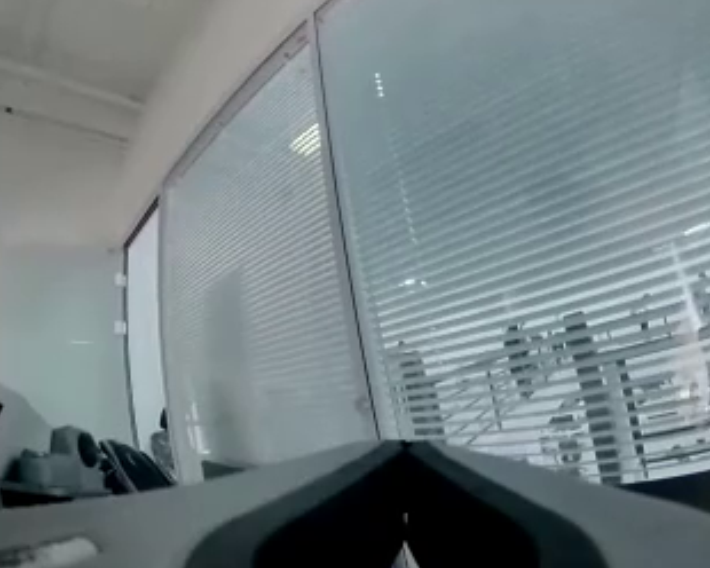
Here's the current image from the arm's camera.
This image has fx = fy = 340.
Could you check if the spot at pixel column 459, row 136 is closer to the camera than 35 inches?

yes

How far is it from the spot at pixel column 237, row 79 over to the spot at pixel column 159, row 248? (Unit: inches)

34.2 inches

quick q: the spot at pixel column 145, row 129 farther from cam than the spot at pixel column 237, row 259?

yes

distance from the spot at pixel column 145, row 129 to the spot at pixel column 237, row 259? (Unit: inches)

68.9 inches

i need the depth for the spot at pixel column 159, row 248
(Unit: inches)

62.6 inches

What is the distance between the camera and the spot at pixel column 285, row 282? (Unit: inches)

35.2 inches

From where this photo was taken, how far away is the spot at pixel column 237, row 79? (Unit: inches)

46.9 inches

